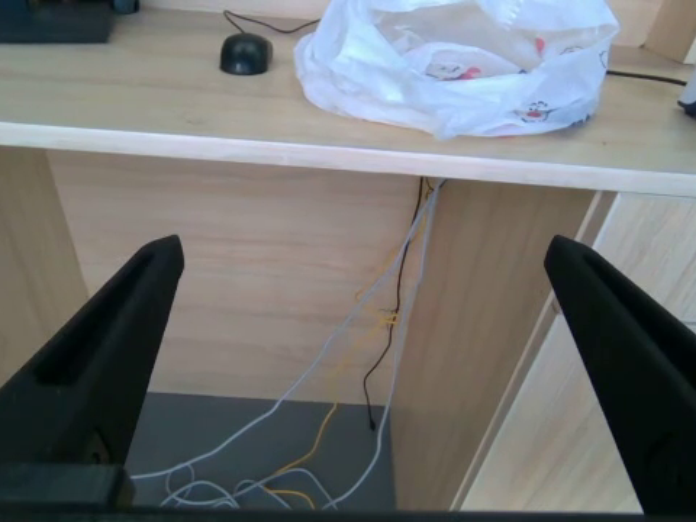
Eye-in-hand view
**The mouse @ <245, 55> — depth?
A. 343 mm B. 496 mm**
B

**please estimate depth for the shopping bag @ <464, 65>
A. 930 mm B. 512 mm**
B

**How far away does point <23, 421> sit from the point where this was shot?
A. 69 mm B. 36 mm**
A

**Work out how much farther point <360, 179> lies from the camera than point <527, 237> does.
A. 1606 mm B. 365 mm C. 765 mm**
B

